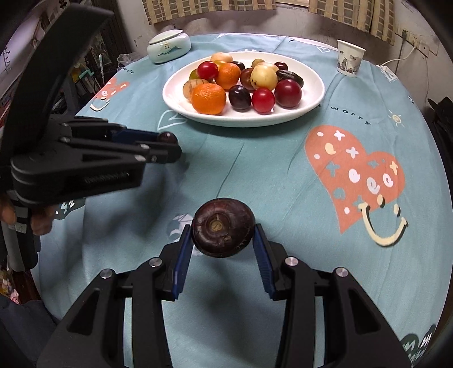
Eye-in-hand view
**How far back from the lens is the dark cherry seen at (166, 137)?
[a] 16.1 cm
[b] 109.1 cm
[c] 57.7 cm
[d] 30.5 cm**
a

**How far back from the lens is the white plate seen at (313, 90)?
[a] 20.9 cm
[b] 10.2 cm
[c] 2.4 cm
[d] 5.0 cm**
a

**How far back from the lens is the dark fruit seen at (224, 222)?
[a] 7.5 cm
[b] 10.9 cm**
b

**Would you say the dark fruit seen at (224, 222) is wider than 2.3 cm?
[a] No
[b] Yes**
b

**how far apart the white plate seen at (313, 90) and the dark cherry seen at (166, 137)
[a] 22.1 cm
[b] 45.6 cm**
a

